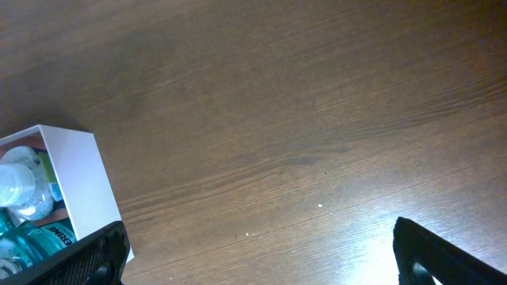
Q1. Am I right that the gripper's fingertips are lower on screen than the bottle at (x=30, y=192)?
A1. Yes

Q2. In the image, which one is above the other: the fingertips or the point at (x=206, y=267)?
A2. The fingertips

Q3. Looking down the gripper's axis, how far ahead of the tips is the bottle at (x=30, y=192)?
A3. About 0.141 m

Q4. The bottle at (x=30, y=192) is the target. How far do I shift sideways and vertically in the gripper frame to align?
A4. Left 0.226 m, then down 0.084 m

